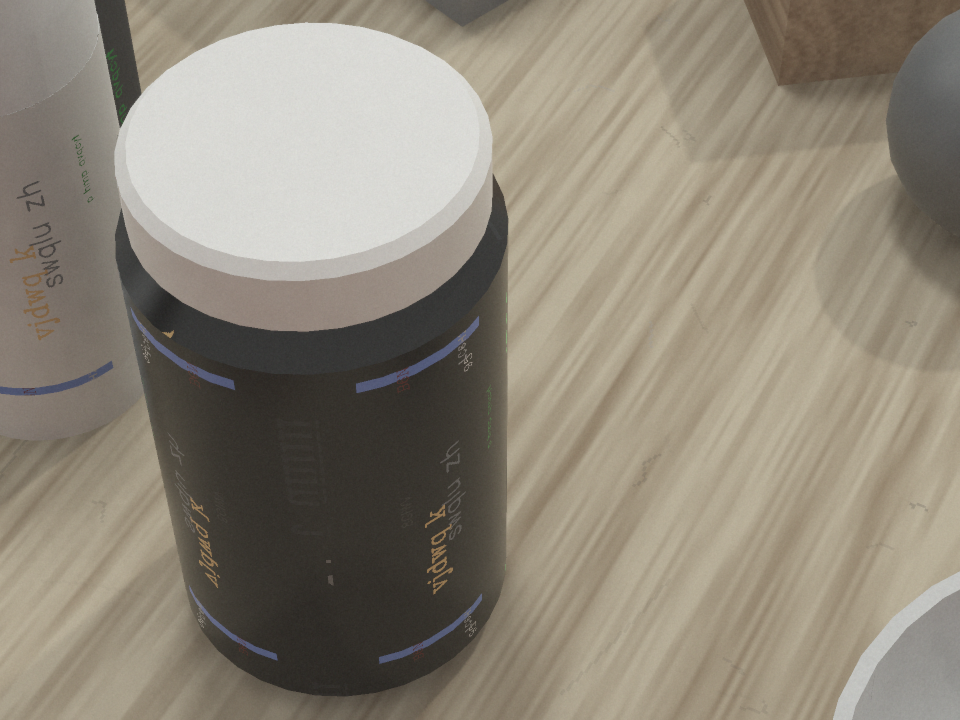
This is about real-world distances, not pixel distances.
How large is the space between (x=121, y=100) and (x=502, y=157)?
0.092m

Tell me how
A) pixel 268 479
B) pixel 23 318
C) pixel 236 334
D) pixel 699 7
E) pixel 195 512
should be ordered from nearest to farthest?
pixel 236 334 → pixel 268 479 → pixel 195 512 → pixel 23 318 → pixel 699 7

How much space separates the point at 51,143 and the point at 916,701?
187 mm

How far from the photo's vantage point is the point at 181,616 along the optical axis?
15.13 inches

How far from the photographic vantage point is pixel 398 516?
0.327 meters

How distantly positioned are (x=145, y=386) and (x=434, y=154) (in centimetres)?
6.7

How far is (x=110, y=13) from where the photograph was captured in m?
0.433

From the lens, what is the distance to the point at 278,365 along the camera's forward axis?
0.295 meters

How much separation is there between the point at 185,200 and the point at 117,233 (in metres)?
0.028

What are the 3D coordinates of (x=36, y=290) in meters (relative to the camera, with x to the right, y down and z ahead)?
(-0.087, -0.014, 0.381)

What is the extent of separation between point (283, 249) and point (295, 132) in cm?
2.6

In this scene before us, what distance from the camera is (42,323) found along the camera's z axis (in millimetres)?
388

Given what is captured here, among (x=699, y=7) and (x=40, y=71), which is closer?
(x=40, y=71)

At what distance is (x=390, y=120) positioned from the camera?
30.4cm

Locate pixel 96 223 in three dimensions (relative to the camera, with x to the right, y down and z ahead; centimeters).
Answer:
(-7.5, -2.7, 38.0)

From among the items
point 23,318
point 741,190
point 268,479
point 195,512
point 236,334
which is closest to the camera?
point 236,334

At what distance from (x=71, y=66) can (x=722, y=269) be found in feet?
0.538

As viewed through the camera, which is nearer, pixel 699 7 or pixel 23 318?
pixel 23 318

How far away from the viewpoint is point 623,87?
0.489 m

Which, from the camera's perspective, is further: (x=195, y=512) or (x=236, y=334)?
(x=195, y=512)

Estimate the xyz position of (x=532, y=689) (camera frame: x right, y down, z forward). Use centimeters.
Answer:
(1.0, 6.4, 37.3)

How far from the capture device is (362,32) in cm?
31.8

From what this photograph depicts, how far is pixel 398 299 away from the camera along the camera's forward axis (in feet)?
0.960
